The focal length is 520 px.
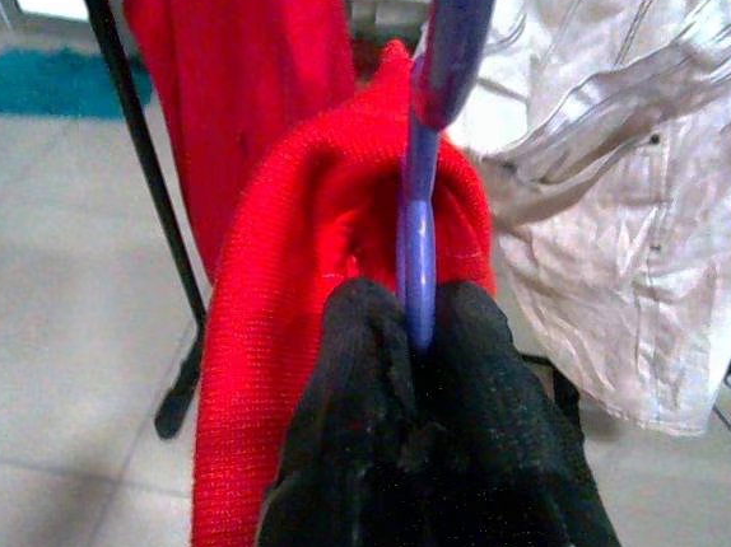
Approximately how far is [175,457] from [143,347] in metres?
0.206

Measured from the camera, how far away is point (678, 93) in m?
0.367

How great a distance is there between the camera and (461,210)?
0.362ft

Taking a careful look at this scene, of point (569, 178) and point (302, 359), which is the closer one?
point (302, 359)

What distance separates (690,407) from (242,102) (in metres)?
0.470

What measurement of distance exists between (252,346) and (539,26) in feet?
1.616

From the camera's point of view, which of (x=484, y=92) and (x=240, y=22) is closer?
(x=240, y=22)

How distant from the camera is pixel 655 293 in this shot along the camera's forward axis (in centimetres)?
43.8

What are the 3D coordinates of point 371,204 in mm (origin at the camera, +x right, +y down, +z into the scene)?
(1, -15, 113)

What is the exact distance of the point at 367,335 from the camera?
7.2 cm

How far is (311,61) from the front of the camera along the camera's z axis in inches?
12.45

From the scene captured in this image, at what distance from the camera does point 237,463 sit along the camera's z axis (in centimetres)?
9.3

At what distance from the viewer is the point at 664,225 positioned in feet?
1.363

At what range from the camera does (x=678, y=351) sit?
17.30 inches

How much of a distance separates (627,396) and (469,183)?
467 millimetres

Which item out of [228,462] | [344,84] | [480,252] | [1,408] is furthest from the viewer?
[1,408]

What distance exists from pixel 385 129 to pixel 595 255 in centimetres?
43.4

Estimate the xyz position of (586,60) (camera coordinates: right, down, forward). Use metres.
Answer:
(0.199, -0.192, 0.452)

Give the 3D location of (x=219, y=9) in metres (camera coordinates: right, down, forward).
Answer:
(-0.115, -0.208, 0.401)

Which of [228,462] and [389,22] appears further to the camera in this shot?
[389,22]

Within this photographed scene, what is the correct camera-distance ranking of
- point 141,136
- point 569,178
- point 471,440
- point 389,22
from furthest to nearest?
point 389,22 → point 141,136 → point 569,178 → point 471,440

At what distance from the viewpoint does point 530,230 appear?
52.5 cm
